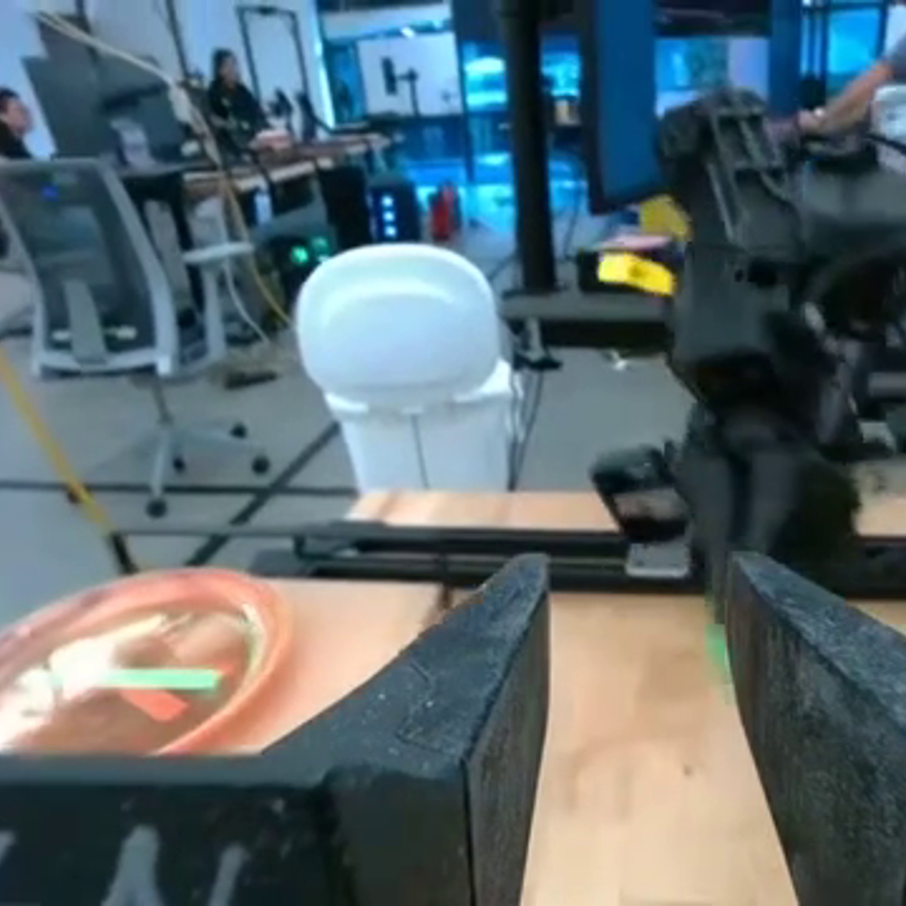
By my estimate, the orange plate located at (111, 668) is 15.5 inches from the camera.
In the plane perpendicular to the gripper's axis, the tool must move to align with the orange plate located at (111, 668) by 9.2 inches left and 6.9 inches down.
